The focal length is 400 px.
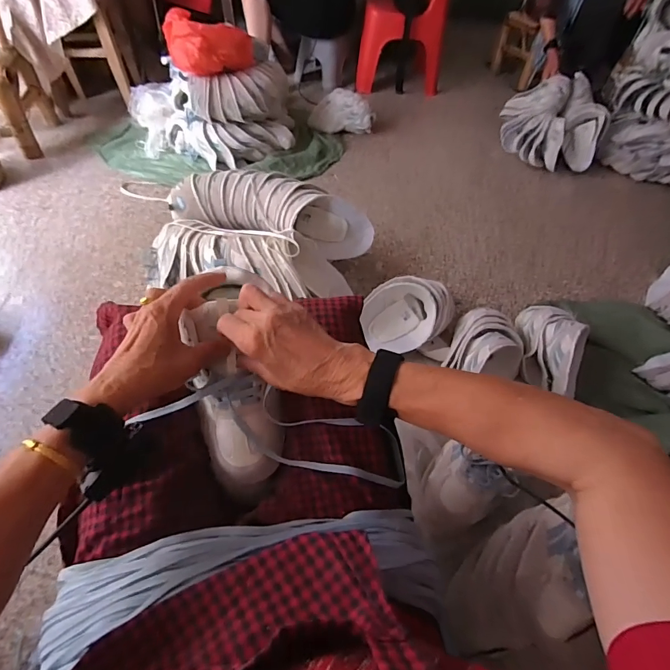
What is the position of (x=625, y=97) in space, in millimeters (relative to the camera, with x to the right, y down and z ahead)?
(1034, -845, 1416)

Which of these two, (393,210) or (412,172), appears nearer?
(393,210)

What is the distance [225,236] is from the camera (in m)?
0.859

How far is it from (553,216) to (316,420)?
127.3 centimetres

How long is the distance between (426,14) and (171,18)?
1083mm

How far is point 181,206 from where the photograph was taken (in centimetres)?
94.1

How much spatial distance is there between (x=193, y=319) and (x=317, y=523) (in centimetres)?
24.3

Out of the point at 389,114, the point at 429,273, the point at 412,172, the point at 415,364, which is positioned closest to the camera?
the point at 415,364

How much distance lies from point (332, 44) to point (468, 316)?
1.545m

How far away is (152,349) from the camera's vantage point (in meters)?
0.354

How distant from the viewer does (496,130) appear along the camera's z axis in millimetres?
1665

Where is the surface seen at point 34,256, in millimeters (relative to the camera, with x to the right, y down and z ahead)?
(-874, -227, 1154)

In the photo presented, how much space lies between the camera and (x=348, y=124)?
160.3 centimetres

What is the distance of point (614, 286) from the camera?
1159 mm

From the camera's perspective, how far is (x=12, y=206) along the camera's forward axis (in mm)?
1284

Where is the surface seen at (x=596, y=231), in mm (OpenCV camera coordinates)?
(844, -334, 1282)

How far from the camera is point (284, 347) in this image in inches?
14.12

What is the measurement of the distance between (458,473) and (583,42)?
1.852 metres

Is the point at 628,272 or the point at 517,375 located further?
the point at 628,272

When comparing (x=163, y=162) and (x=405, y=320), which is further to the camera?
(x=163, y=162)

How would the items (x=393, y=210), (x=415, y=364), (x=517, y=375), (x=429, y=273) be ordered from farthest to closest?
1. (x=393, y=210)
2. (x=429, y=273)
3. (x=517, y=375)
4. (x=415, y=364)

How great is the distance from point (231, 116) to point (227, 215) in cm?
52.7

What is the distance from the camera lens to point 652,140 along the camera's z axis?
136.4cm
